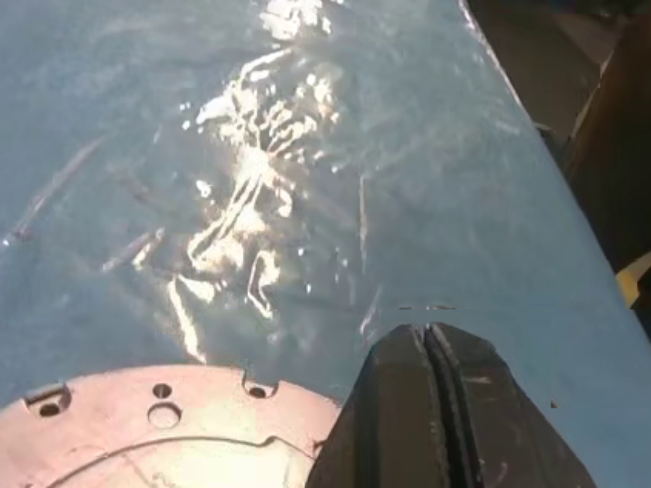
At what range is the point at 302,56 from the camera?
330mm

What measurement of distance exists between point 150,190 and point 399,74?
193 millimetres

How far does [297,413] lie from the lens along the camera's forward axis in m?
0.11

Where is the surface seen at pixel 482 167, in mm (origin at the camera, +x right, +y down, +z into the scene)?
(75, -36, 289)

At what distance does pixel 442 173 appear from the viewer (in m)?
0.27

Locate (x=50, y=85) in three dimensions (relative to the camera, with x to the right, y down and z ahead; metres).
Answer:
(-0.104, -0.060, 0.239)

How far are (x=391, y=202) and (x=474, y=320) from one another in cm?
6.5

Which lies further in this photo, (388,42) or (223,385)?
(388,42)

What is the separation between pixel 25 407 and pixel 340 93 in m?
0.24

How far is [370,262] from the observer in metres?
0.21

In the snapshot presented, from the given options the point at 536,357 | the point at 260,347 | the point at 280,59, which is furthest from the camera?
the point at 280,59

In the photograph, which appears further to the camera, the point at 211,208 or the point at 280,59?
the point at 280,59

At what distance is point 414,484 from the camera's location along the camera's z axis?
6.1 cm

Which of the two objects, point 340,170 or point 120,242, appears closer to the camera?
point 120,242

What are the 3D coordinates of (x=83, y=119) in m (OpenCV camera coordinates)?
(-0.087, -0.045, 0.227)

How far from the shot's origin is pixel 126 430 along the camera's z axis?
97 mm

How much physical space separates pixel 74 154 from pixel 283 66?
135mm

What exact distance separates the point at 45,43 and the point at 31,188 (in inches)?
3.99

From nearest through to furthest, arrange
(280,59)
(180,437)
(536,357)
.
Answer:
(180,437), (536,357), (280,59)

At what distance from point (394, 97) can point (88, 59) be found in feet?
0.48

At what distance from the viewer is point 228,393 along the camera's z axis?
0.351ft

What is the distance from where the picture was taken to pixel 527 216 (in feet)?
0.87

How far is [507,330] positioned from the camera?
0.656ft
